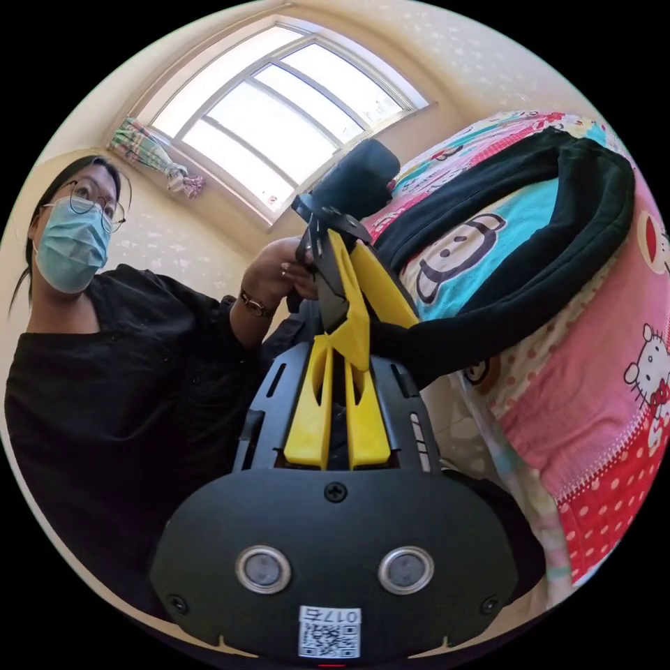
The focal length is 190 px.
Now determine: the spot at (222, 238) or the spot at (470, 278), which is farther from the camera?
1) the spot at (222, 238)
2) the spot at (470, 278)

1

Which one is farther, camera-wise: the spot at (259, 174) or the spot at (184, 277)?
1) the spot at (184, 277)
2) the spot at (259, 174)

2

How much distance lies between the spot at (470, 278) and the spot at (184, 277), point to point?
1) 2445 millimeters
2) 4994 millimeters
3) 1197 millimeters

3

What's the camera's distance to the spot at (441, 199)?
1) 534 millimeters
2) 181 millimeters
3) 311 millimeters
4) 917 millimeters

3

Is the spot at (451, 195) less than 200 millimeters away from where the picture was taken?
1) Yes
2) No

2

